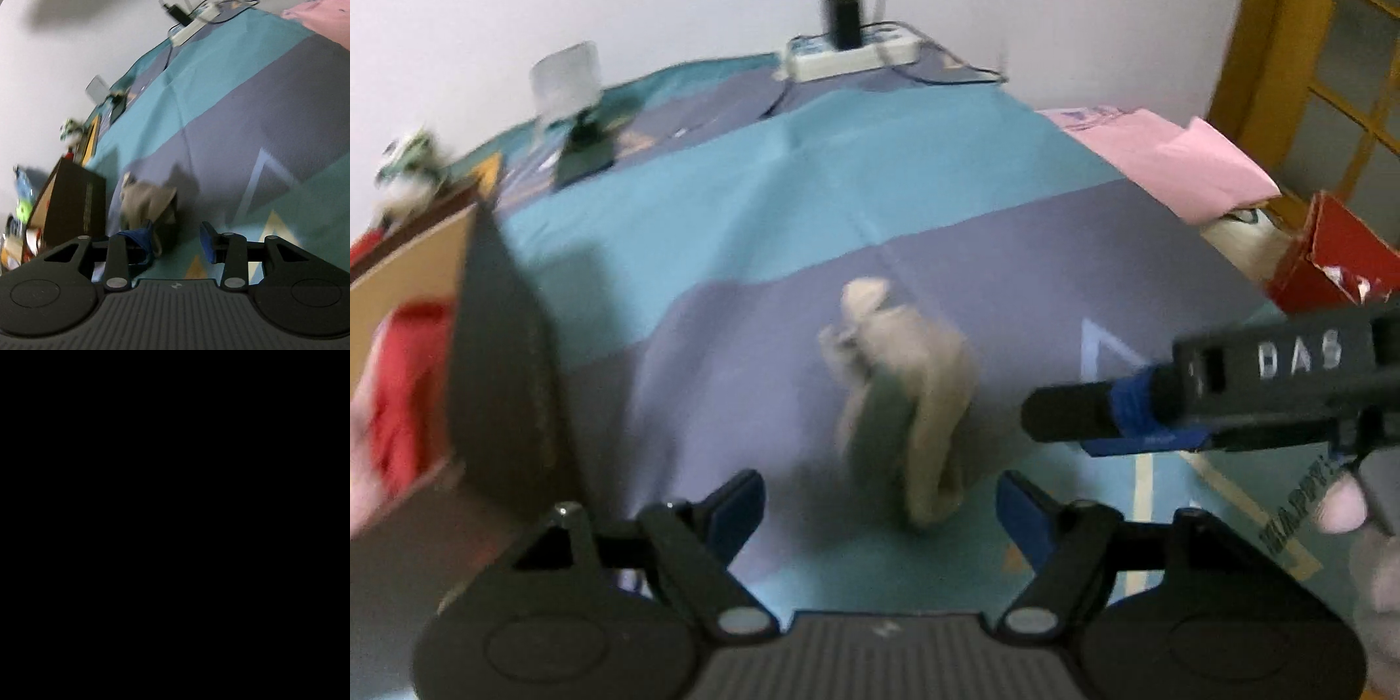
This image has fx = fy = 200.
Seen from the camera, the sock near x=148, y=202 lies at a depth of 186 millimetres.
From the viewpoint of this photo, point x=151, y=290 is 57 millimetres away.
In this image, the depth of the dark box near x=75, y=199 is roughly 315 millimetres.
